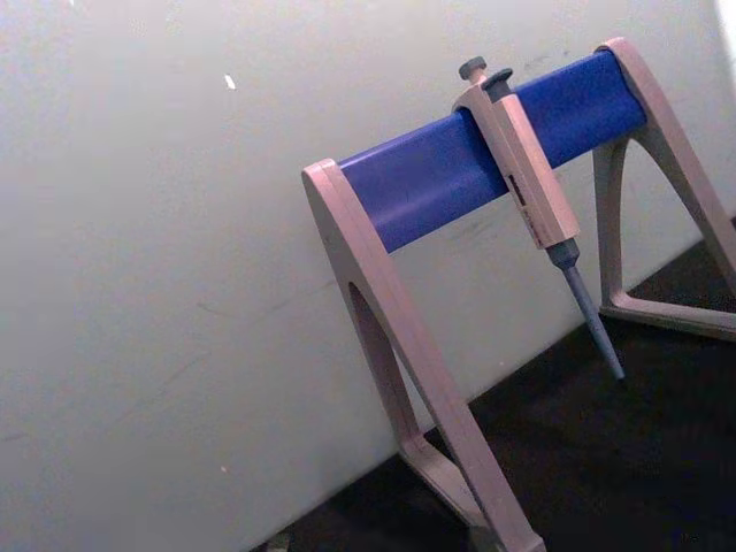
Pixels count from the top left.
which of the spot at (x=672, y=500) and the spot at (x=16, y=386) does the camera see from farther away -> The spot at (x=16, y=386).
Say the depth of the spot at (x=78, y=436). Round it. -> Roughly 35 centimetres.
Of the spot at (x=328, y=455) and the spot at (x=170, y=114), which has the smaller depth? -> The spot at (x=170, y=114).
